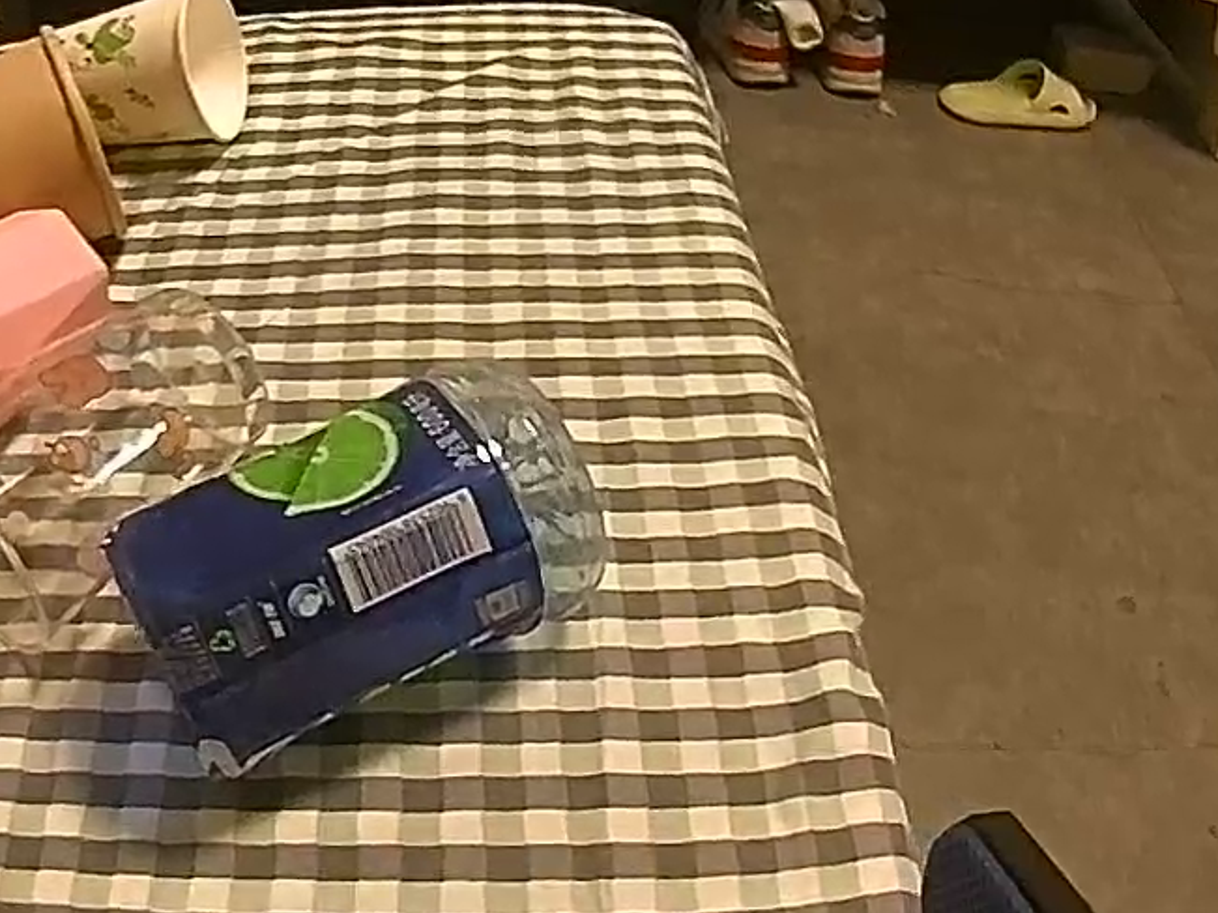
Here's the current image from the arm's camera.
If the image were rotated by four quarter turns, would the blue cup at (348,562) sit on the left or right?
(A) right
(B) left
(B) left

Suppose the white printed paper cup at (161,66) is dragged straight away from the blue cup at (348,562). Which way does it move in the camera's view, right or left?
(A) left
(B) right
(A) left

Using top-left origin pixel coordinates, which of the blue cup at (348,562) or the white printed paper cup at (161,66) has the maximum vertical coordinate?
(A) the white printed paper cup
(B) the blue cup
(B) the blue cup

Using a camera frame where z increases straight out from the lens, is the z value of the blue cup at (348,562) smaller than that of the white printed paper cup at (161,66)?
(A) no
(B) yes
(B) yes

